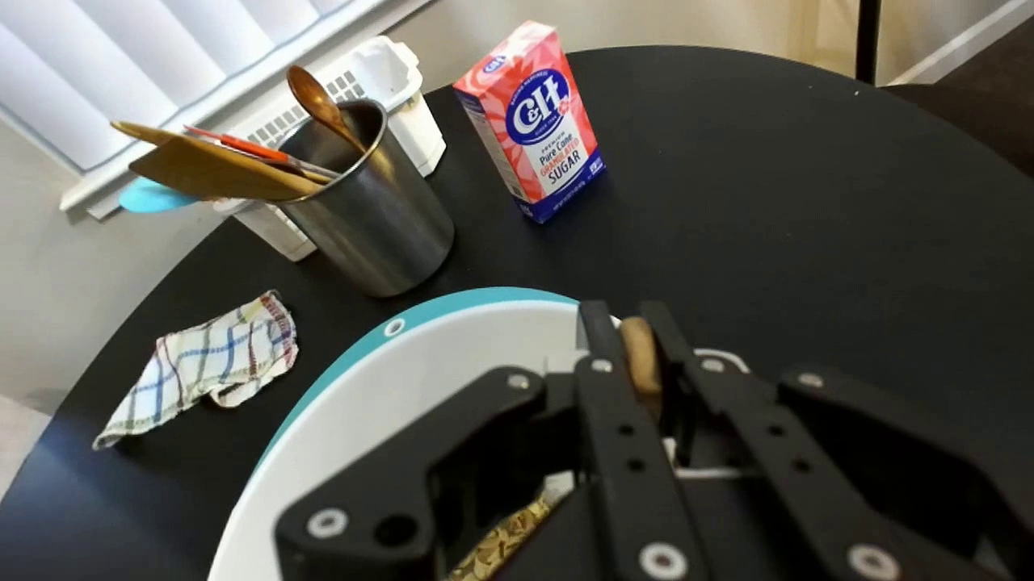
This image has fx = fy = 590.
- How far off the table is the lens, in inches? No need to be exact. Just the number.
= 16
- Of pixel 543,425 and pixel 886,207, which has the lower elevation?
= pixel 886,207
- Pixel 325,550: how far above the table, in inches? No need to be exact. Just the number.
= 14
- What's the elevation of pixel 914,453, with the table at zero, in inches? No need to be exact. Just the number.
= 12
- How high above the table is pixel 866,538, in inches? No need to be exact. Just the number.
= 13
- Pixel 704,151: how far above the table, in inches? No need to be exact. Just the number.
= 0
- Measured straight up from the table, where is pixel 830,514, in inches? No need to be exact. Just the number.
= 13
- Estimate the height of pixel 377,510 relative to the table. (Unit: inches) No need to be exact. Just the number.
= 14
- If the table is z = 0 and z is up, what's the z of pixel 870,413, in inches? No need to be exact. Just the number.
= 12
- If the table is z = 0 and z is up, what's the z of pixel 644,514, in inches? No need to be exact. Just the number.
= 13
